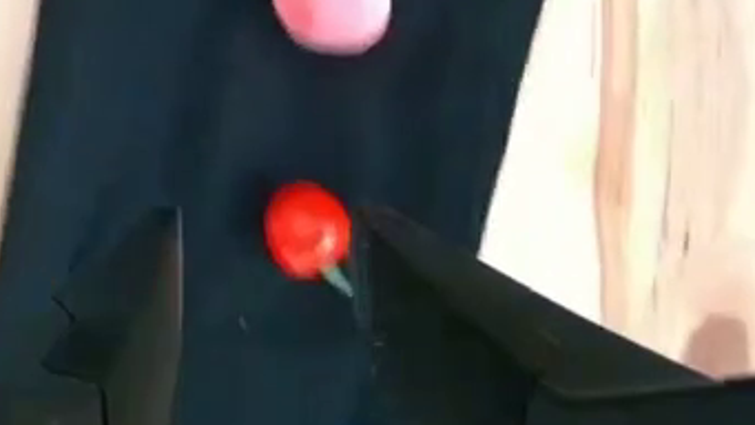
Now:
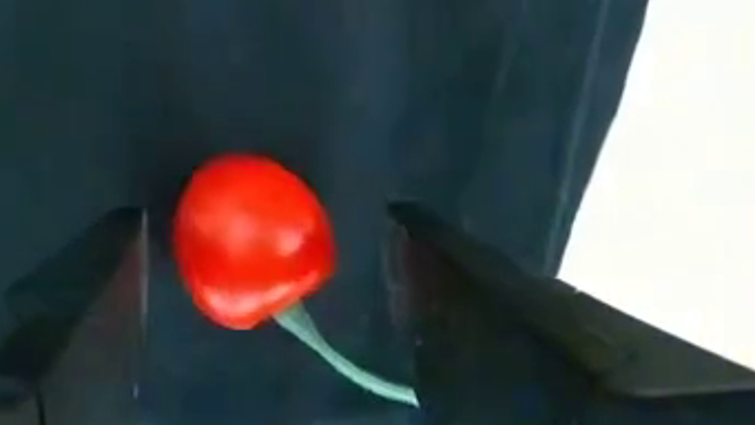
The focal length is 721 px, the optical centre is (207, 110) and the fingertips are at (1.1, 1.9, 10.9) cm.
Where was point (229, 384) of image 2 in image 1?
[299, 314]
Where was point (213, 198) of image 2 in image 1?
[286, 204]
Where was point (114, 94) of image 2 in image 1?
[229, 153]
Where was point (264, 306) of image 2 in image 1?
[317, 267]
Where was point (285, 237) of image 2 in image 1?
[326, 226]
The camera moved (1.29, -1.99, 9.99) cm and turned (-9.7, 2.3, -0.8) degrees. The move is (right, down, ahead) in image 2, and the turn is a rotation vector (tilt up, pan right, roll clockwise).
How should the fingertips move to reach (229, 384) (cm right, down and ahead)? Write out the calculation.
Match in image 1: (299, 314)
Lens distortion: small
Corrected for the turn = (299, 314) rotated by (9.7, -2.3, 0.8) degrees = (265, 187)
Disparity in y = 187 − 384 = -197 px
Pixels from centre = 187 − 110 = 77 px
Depth = (focal length × move down − pixels from centre × move ahead) ÷ disparity = (721 × (-1.99) − 77 × 9.99) ÷ (-197) = (-1434.79 − 769.23) ÷ (-197) = -2204.02 ÷ (-197) = 11.2 cm
Right of the camera = (x − centre x) × depth ÷ focal length = (229 − 207) × 11.2 ÷ 721 = 0.3 cm
Down from the camera = (y − centre y) × depth ÷ focal length = (384 − 110) × 11.2 ÷ 721 = 4.3 cm
From the fingertips = (right, down, depth) − fingertips = (0.3, 4.3, 11.2) − (1.1, 1.9, 10.9) = (-0.8, 2.4, 0.3) cm
Between the fingers? no
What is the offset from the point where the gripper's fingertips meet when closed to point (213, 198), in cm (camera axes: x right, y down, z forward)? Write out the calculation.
Match in image 1: (286, 204)
Lens distortion: small
Corrected for the turn = (286, 204) rotated by (9.7, -2.3, 0.8) degrees = (256, 82)
Disparity in y = 82 − 198 = -116 px
Pixels from centre = 82 − 110 = -28 px
Depth = (focal length × move down − pixels from centre × move ahead) ÷ disparity = (721 × (-1.99) − (-28) × 9.99) ÷ (-116) = (-1434.79 − (-279.72)) ÷ (-116) = -1155.07 ÷ (-116) = 10.0 cm
Right of the camera = (x − centre x) × depth ÷ focal length = (213 − 207) × 10.0 ÷ 721 = 0.1 cm
Down from the camera = (y − centre y) × depth ÷ focal length = (198 − 110) × 10.0 ÷ 721 = 1.2 cm
From the fingertips = (right, down, depth) − fingertips = (0.1, 1.2, 10.0) − (1.1, 1.9, 10.9) = (-1.0, -0.7, -0.9) cm
Between the fingers? yes
